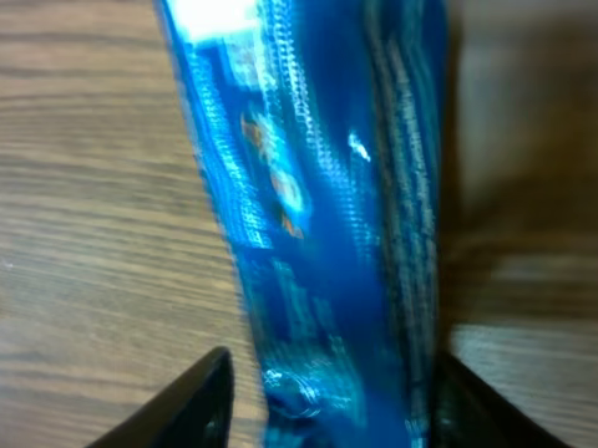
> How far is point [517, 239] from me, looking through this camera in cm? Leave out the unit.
8.8
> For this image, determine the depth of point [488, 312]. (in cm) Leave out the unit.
9.8
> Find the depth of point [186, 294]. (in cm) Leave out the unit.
13.8
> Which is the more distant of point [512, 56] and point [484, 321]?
point [484, 321]
